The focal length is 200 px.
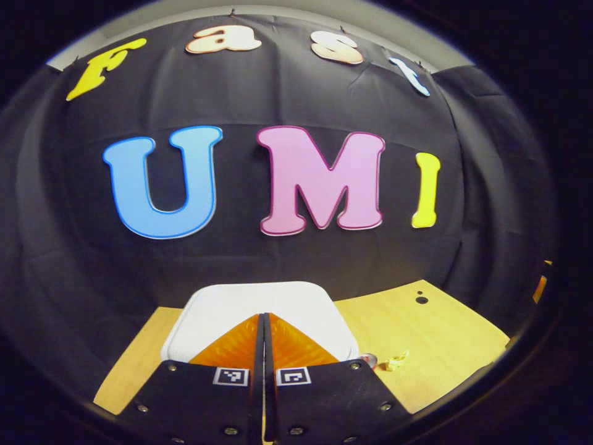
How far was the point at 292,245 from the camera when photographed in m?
0.533

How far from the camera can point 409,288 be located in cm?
70.2

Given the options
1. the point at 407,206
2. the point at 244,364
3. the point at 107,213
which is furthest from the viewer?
the point at 407,206

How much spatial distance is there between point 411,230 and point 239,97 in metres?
0.710

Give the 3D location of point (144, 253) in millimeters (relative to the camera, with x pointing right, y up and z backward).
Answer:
(-433, -101, -438)

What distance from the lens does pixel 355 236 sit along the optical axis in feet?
1.865

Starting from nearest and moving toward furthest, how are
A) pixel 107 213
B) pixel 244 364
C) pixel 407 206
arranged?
pixel 244 364 → pixel 107 213 → pixel 407 206

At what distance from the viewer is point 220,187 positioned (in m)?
0.450

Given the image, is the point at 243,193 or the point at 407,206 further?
the point at 407,206

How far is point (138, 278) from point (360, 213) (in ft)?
2.368

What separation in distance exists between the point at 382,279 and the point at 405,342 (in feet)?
0.973

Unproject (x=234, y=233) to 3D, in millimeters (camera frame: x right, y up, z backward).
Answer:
(-159, -33, -488)

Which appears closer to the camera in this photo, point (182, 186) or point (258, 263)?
point (182, 186)

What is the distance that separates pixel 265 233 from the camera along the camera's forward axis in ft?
1.651

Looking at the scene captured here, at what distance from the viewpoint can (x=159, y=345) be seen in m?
0.347

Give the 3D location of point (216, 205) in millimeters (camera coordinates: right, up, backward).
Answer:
(-196, 49, -458)

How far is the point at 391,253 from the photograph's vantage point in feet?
2.057

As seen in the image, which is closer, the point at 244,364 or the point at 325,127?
the point at 244,364

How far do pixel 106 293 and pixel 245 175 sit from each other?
70.9 cm

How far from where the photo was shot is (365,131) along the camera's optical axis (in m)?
0.489

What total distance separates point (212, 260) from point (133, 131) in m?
0.476

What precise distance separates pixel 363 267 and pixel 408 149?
0.465 m

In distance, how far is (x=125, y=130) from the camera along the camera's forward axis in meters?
0.326
